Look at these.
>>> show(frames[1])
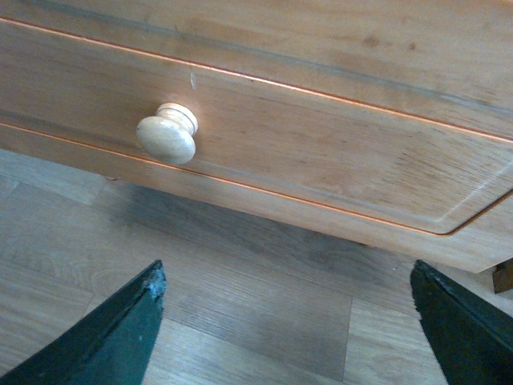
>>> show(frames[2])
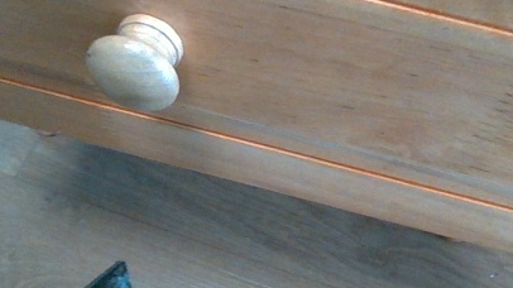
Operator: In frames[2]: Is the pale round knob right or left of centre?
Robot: Left
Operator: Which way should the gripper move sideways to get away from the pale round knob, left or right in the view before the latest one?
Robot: Right
